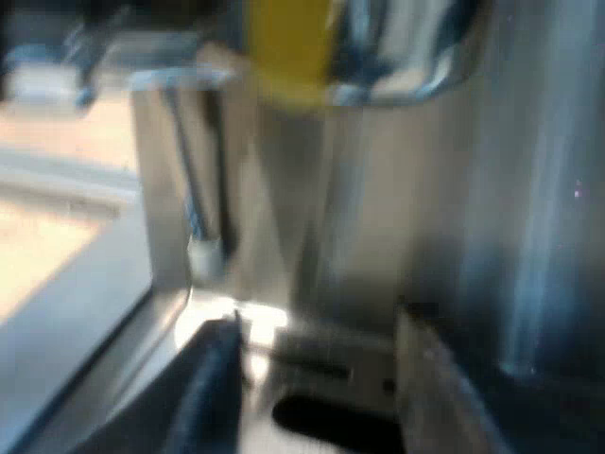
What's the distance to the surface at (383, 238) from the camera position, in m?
0.203 meters.
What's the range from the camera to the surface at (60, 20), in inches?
4.3 inches.
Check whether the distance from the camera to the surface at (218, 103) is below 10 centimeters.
No.
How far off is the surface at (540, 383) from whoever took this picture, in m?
0.205 meters.
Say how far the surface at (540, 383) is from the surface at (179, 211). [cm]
15.1 centimeters.
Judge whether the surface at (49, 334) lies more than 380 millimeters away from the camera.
No.
